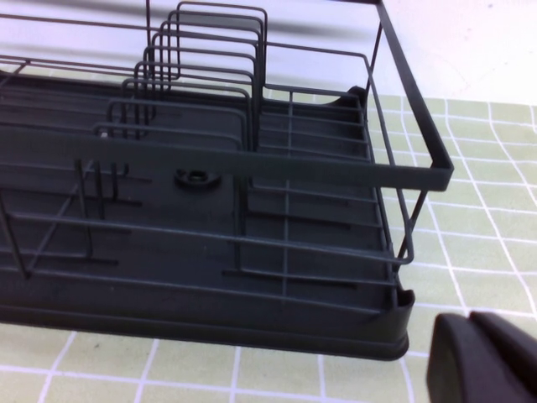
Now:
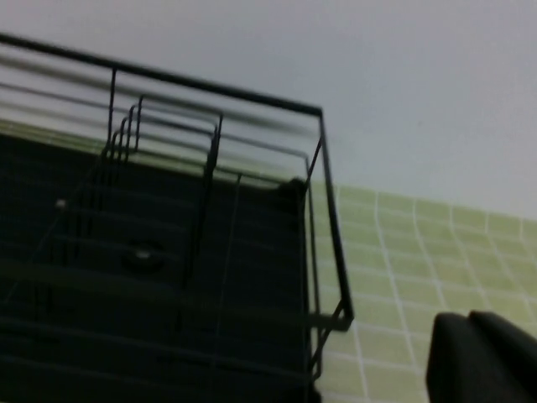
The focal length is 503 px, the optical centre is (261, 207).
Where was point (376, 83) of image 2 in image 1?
out of view
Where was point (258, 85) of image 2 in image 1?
out of view
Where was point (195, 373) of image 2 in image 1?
[267, 284]
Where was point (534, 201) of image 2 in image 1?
out of view
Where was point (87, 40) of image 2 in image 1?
out of view
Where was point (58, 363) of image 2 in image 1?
[118, 280]
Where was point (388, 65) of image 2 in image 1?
out of view
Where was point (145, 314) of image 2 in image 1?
[206, 230]
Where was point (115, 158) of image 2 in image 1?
[156, 84]
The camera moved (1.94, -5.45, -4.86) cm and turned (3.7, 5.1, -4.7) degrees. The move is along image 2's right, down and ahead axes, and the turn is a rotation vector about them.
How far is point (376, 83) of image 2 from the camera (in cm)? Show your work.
Same point in image 1: out of view, so can't triangulate
Depth ~ 62.4 cm
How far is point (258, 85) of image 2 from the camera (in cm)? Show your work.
Same point in image 1: out of view, so can't triangulate
Depth ~ 62.4 cm
